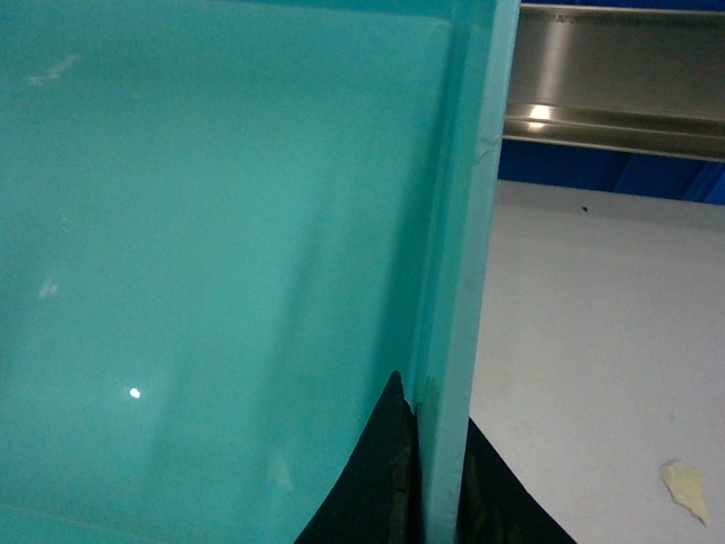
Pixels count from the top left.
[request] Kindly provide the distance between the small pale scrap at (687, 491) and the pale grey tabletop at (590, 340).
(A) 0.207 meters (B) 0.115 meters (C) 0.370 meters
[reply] B
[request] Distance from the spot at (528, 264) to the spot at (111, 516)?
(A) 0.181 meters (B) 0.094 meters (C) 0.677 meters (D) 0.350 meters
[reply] D
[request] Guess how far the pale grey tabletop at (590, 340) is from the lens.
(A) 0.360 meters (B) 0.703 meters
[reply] A
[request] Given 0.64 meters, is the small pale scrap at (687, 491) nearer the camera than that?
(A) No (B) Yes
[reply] B
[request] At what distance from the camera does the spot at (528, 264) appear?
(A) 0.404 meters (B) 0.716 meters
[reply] A
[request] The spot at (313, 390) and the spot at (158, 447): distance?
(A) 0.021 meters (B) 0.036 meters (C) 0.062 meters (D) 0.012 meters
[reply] C
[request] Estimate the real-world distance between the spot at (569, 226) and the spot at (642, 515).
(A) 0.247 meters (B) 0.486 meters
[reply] A
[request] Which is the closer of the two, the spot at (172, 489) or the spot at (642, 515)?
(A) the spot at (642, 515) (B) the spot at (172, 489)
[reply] B
